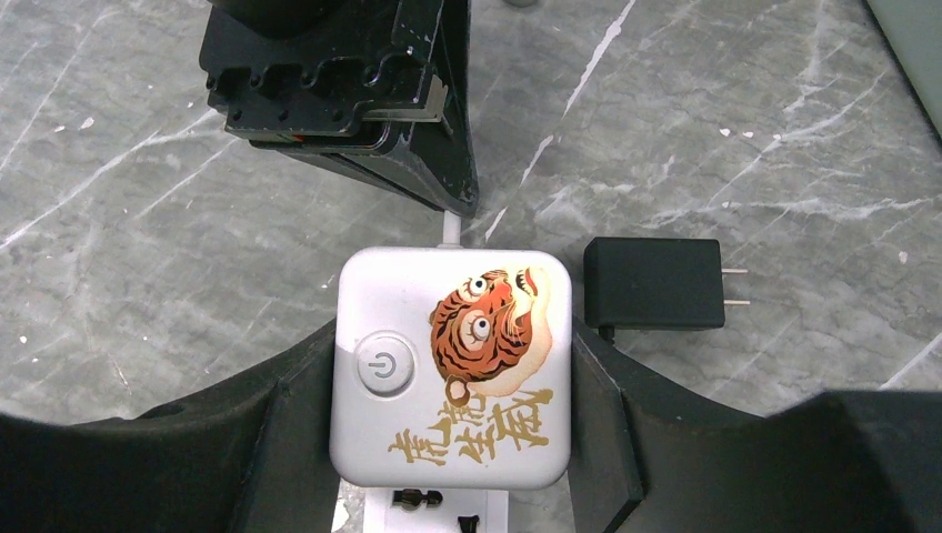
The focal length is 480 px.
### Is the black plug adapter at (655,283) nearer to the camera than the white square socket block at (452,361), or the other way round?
the white square socket block

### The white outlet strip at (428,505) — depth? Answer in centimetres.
18.1 cm

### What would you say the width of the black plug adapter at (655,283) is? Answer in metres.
0.035 m

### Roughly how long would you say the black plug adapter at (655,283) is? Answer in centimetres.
5.1 cm

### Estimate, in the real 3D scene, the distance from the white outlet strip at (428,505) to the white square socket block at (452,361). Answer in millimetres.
100 mm

